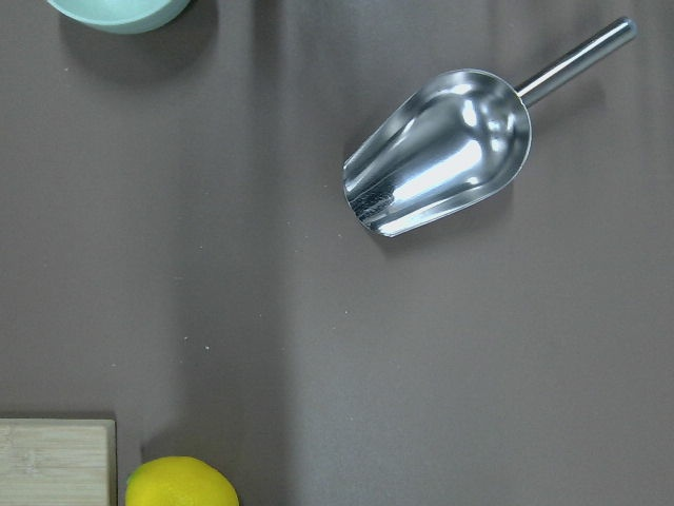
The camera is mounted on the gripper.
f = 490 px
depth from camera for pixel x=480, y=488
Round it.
Pixel x=480, y=488 sits about 39cm away.
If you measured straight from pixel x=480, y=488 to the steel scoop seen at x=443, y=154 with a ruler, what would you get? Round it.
It's about 27cm.
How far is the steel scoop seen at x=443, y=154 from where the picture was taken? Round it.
Maybe 37cm.
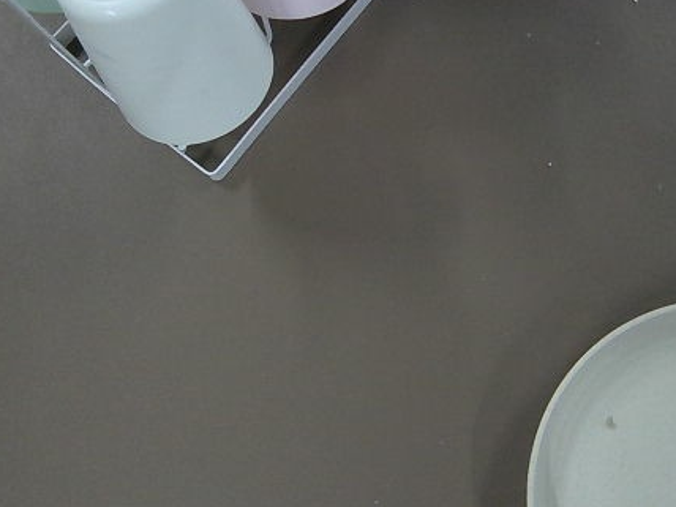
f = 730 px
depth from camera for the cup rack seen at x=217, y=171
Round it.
The cup rack seen at x=217, y=171 sits about 41cm away.
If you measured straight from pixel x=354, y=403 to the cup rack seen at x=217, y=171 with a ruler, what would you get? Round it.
It's about 15cm.
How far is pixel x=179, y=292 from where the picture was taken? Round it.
Maybe 41cm.
